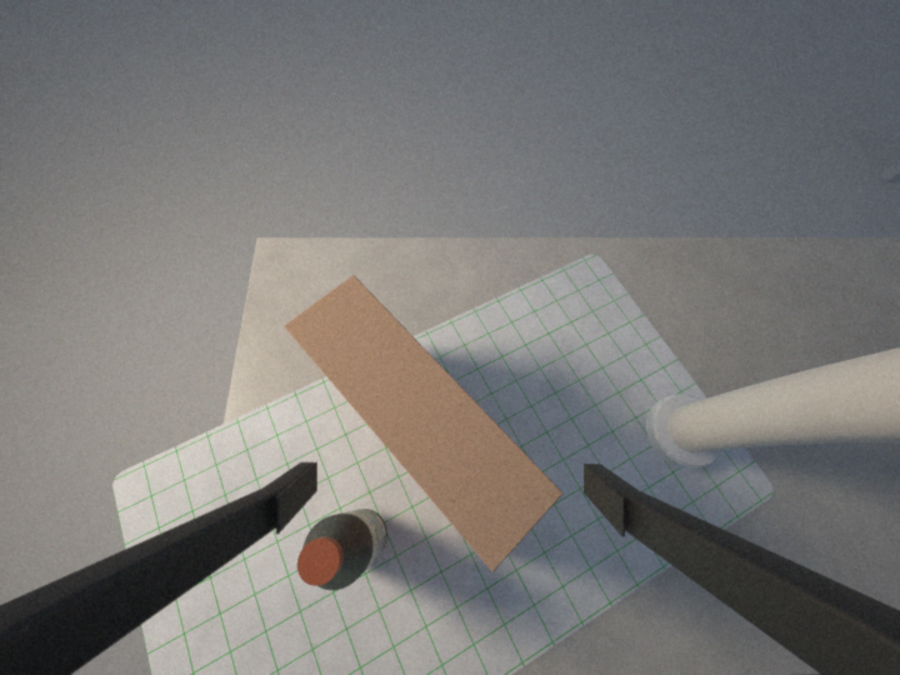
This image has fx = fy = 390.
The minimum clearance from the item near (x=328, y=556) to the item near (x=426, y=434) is 0.058 metres.
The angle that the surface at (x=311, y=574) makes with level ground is 0 degrees.
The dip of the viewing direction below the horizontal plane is 69 degrees.
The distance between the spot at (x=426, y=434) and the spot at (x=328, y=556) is 0.111 metres.
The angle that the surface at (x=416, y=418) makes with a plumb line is 90 degrees.
